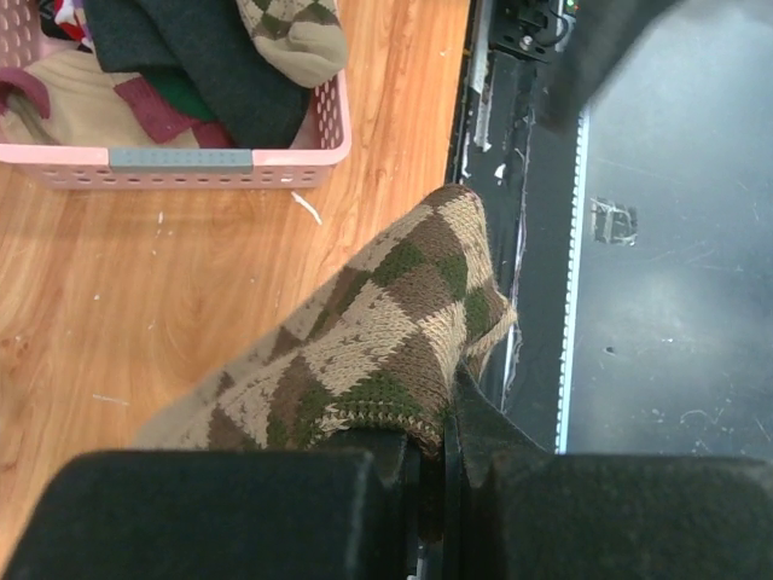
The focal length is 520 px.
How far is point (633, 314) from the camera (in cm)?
50.8
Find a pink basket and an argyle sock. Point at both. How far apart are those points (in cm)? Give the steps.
Pink basket: at (6, 42), depth: about 31.6 cm
Argyle sock: at (294, 27), depth: about 33.5 cm
Difference in the image plane: about 17.2 cm
Depth difference = 33.5 - 31.6 = 1.9 cm
Straight-line distance = sqrt(difference in the image plane^2 + depth difference^2) = sqrt(17.2^2 + 1.9^2) = 17.3 cm
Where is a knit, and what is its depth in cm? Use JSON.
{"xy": [411, 314], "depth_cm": 10.0}
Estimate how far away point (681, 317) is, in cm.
52.9
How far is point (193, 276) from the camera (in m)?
0.38
